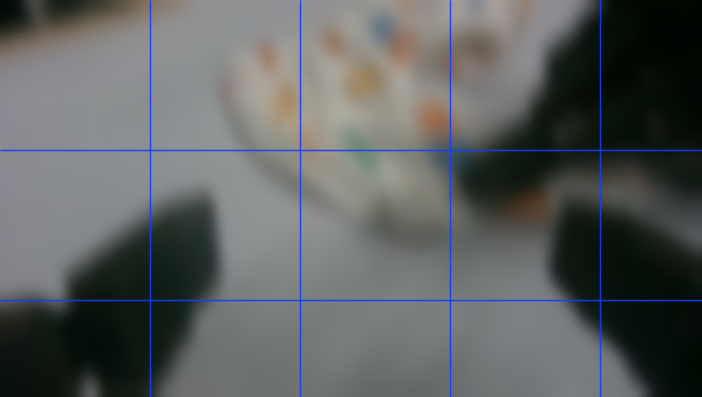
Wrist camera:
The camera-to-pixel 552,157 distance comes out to 140 mm.
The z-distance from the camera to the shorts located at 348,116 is 241 mm.
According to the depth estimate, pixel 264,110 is 244 mm from the camera.
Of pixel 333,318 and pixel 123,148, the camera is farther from pixel 123,148.
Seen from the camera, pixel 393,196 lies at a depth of 181 mm.
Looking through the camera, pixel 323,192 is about 194 mm away.
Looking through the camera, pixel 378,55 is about 266 mm away.
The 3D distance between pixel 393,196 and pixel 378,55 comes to 135 mm.
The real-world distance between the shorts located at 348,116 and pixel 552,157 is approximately 135 mm.
